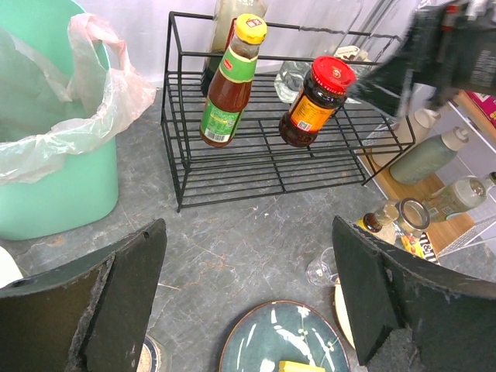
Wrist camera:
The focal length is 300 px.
**The bottle seen at x=229, y=89: how wide? Measure in millimetres. A rough figure will do. Reply in plain English.**
Something like 45 mm.

**Tell me: the green bin or the blue plate, which is nearer the camera? Reply in plain English.**
That would be the green bin.

**The blue plate seen at x=280, y=331 is how far from the bottle seen at x=229, y=89? Measure in millimetres. A rough figure will do. Reply in plain English.**
Roughly 379 mm in a straight line.

**what is distance of the bottle seen at x=229, y=89 to the camera
Measure in millimetres. A rough figure will do. Reply in plain English.**
Maybe 360 mm.

